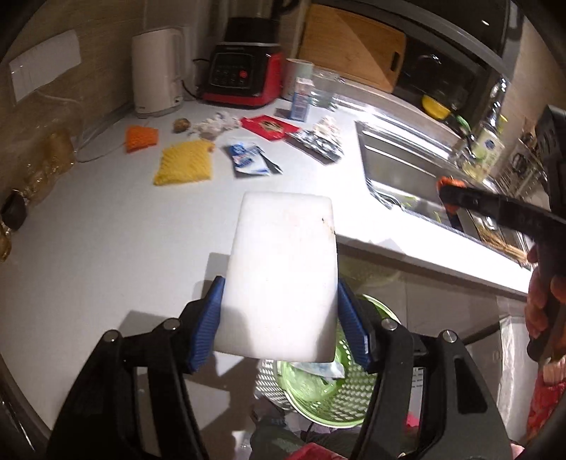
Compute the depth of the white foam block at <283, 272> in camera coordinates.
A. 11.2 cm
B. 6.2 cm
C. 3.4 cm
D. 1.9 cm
A
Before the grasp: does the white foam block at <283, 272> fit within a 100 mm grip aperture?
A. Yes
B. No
A
